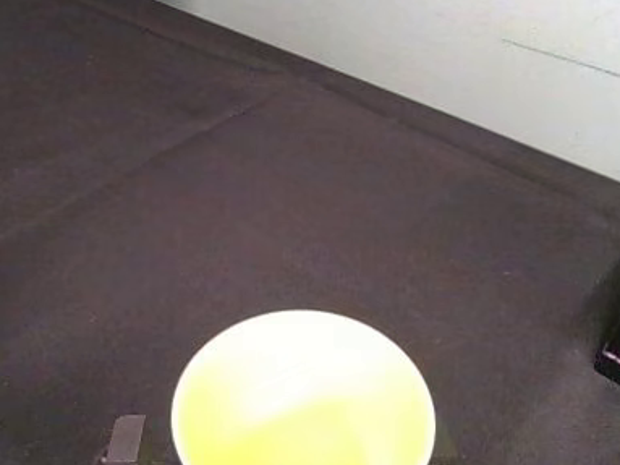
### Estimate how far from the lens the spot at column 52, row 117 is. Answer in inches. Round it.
About 16 in from the camera.

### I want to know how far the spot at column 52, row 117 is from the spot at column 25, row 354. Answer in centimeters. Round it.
About 21 cm apart.

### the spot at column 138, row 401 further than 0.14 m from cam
Yep

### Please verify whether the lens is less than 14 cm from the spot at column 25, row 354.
Nope

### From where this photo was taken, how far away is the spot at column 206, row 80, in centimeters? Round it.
Close to 47 cm.

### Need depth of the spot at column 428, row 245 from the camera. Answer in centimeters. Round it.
Approximately 34 cm.

